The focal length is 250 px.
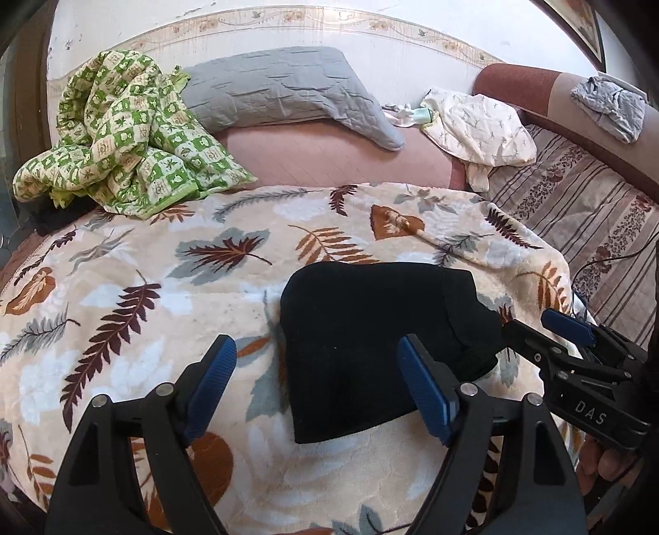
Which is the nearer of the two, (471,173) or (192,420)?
(192,420)

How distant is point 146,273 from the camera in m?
0.30

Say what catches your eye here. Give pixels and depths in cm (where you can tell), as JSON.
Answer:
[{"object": "green checked quilt", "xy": [124, 136], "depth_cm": 33.5}, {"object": "leaf-patterned blanket", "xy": [144, 296], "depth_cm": 26.7}, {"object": "cream garment", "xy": [481, 124], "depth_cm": 52.3}, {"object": "grey pillow", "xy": [289, 87], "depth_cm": 45.9}, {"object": "black pants", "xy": [371, 333], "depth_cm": 19.9}, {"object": "striped sofa cover", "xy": [585, 214]}]

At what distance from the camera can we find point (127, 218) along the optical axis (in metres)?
0.41

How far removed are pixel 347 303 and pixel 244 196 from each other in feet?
1.30

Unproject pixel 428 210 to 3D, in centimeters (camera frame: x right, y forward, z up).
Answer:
(24.5, 50.7, 12.9)

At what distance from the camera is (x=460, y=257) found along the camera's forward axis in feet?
1.25

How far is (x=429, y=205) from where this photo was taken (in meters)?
0.53

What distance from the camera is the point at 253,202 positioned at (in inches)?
19.05

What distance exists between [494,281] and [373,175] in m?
0.41

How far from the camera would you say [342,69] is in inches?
18.88

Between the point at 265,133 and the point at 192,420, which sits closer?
the point at 192,420

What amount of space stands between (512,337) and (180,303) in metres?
0.32

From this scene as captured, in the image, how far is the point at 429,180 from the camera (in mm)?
632

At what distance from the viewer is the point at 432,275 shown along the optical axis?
238mm

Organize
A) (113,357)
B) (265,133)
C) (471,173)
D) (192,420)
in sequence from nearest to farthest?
(192,420) → (113,357) → (265,133) → (471,173)

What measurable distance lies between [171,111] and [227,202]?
29.4cm

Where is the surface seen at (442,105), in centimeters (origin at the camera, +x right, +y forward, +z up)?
(38.3, 58.7, 49.8)
